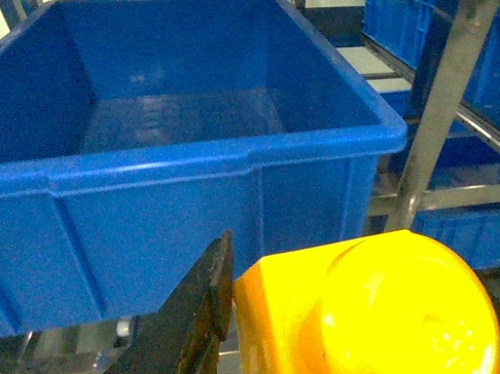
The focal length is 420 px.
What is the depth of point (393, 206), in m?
0.541
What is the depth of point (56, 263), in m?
0.303
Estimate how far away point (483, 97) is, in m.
0.683
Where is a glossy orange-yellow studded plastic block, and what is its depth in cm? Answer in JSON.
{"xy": [378, 324], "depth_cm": 5.9}
